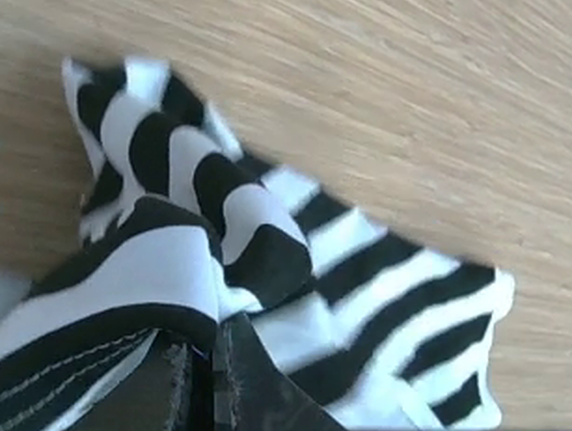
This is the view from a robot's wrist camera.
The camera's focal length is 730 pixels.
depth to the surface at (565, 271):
552 millimetres
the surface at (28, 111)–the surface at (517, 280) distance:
362 millimetres
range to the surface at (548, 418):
584 millimetres
